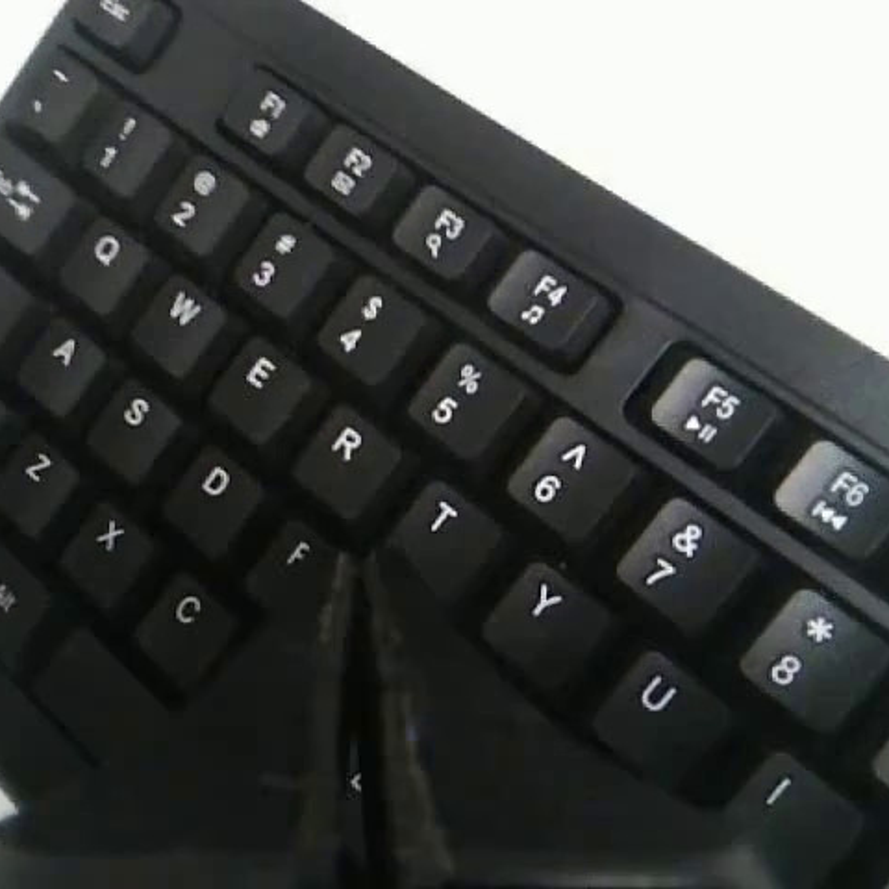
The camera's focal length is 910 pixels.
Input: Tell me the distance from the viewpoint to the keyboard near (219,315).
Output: 6.1 inches
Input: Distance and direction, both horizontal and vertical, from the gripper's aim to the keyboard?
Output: 0.9 inches left; 1.3 inches up
